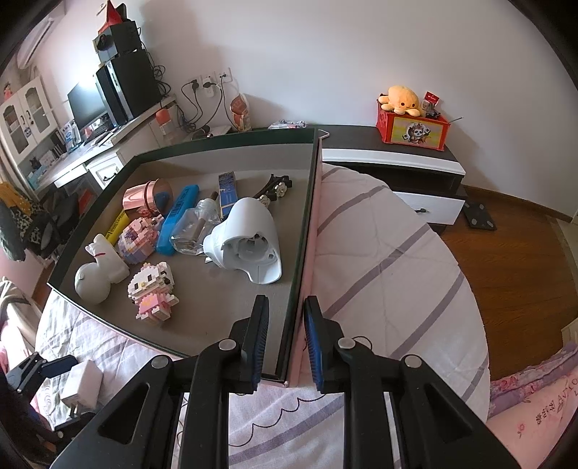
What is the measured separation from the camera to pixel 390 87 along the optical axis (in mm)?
785

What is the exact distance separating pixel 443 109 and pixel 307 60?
744 millimetres

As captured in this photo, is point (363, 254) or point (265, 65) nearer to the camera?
point (363, 254)

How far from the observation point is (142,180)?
0.944 feet

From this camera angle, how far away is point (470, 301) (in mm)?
134

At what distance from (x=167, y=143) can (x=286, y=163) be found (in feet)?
3.309

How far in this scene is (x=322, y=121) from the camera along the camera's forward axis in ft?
3.360

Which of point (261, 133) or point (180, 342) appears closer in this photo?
point (180, 342)

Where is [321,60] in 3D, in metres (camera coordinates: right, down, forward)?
(0.172, -0.870, 0.753)

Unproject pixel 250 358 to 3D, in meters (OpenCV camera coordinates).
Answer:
(-0.012, 0.039, 0.071)

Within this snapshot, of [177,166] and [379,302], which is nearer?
[379,302]

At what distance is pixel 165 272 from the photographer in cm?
16.7

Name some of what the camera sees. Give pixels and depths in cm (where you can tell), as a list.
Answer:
- white hair-dryer-like shell (249, 237)
- blue case (179, 220): 21.2 cm
- low dark cabinet (393, 158): 77.5 cm
- white figurine (96, 269): 16.0 cm

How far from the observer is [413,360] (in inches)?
2.45

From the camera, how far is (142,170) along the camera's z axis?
0.922 ft

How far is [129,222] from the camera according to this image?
0.244m

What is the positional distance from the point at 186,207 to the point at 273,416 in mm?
214

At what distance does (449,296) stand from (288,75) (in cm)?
112.4
